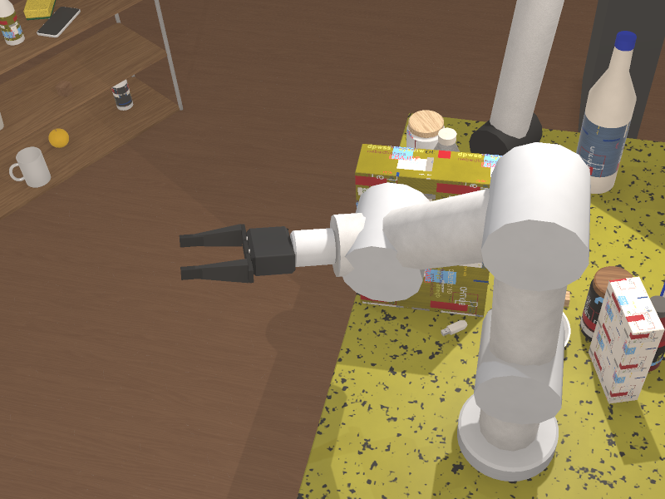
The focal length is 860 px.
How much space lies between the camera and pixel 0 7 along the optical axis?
241.4 centimetres

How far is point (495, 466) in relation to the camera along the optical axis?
1139 mm

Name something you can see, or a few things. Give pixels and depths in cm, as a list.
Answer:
- box (625, 339): 113.7 cm
- plug (455, 328): 132.3 cm
- bottle (608, 116): 139.4 cm

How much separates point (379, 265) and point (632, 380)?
0.42 m

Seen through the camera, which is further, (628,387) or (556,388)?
(628,387)

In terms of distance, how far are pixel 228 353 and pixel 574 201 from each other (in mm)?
1575

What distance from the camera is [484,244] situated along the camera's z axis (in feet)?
2.77

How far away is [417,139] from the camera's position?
58.66 inches

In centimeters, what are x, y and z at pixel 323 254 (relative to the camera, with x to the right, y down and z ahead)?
(-1.1, 0.6, 106.5)

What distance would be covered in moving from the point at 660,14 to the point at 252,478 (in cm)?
161.8

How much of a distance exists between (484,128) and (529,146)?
23.00 inches

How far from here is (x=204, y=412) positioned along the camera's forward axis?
7.110ft

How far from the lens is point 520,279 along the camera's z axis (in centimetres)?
87.1

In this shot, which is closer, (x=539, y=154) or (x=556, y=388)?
(x=539, y=154)

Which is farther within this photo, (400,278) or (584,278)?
(584,278)

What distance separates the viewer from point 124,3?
2621 millimetres

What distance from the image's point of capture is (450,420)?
1.23m

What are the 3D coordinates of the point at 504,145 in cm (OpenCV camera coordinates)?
(28.8, -17.4, 143.2)
